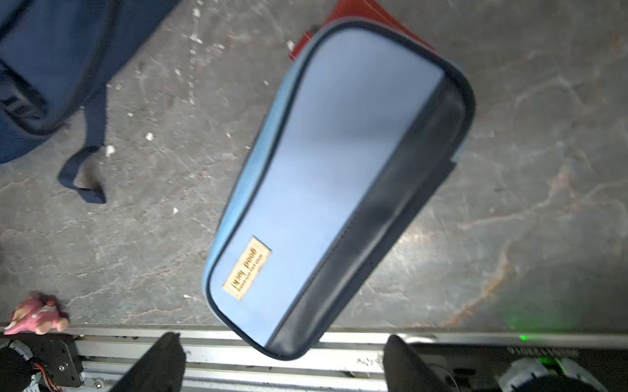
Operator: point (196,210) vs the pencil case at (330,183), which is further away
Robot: Point (196,210).
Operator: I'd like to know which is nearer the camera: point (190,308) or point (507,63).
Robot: Point (507,63).
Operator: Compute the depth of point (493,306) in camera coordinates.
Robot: Approx. 238 millimetres.
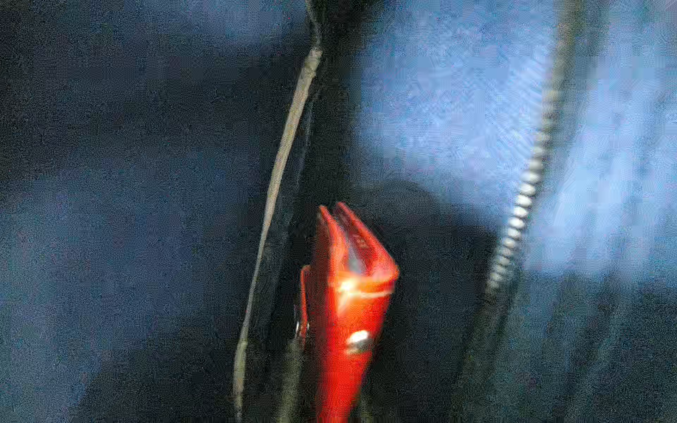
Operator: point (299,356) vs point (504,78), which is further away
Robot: Point (299,356).
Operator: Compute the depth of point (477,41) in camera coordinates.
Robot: Approx. 57 millimetres.
